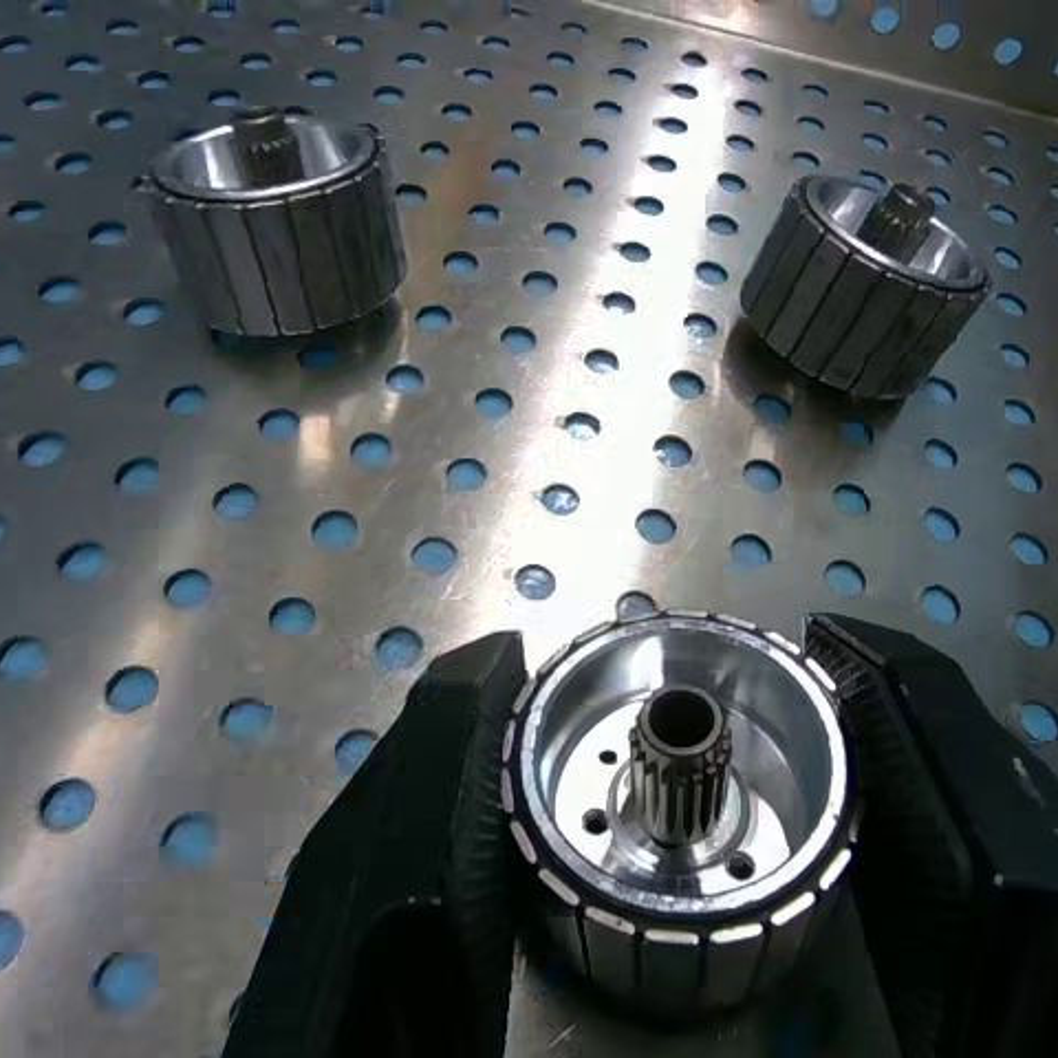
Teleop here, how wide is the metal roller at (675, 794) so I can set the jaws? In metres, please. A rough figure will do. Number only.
0.03
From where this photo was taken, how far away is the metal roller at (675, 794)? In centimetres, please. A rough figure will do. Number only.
9
